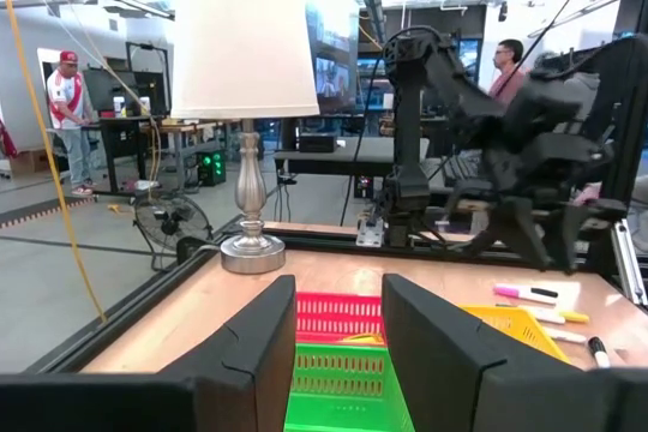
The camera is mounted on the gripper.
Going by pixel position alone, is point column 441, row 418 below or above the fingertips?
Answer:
Below.
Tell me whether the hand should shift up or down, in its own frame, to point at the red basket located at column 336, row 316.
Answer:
down
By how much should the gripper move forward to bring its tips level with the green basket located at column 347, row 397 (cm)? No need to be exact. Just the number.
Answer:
23
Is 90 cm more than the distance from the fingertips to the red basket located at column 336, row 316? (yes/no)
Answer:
Yes.
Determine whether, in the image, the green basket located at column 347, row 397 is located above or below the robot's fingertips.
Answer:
Below.
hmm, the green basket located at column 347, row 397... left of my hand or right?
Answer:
right
